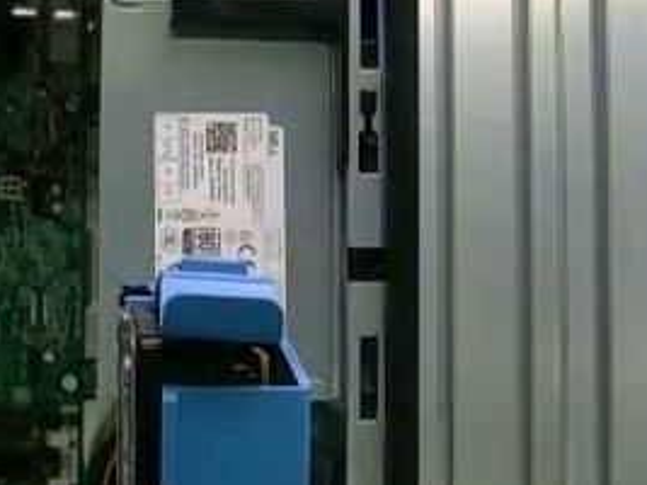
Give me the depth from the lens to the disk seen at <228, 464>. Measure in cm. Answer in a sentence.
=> The disk seen at <228, 464> appears at a camera distance of 12.6 centimetres.
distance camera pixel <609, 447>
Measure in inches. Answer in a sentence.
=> Along the camera's viewing axis, pixel <609, 447> is 20.2 inches out.
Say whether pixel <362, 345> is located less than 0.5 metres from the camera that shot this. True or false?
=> True.
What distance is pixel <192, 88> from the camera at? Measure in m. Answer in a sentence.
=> Pixel <192, 88> lies at roughly 0.312 metres from the camera.
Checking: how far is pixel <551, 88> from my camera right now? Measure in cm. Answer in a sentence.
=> In camera coordinates, pixel <551, 88> has a depth of 50.9 centimetres.
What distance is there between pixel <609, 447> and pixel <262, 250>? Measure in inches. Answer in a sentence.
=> The direct distance between pixel <609, 447> and pixel <262, 250> works out to 10.7 inches.
